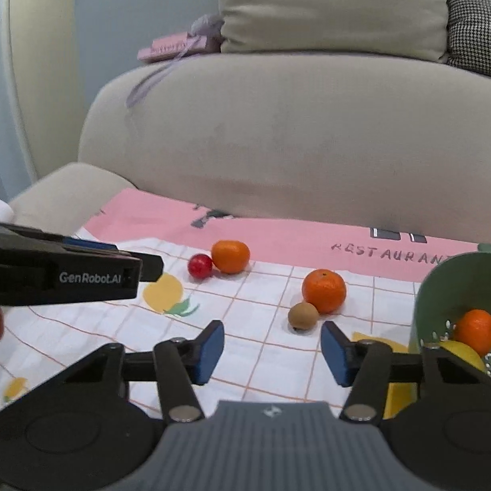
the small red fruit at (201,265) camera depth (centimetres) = 33.6
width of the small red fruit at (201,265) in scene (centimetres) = 2.9
